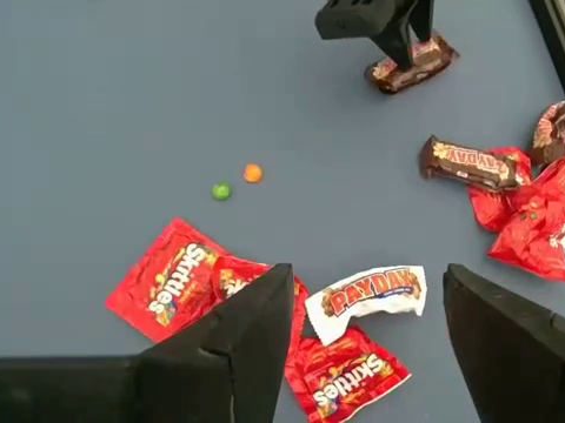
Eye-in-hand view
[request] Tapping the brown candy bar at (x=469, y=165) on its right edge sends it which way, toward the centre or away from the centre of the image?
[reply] Toward the centre
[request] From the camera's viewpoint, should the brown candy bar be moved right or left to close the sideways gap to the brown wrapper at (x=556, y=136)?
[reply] Right
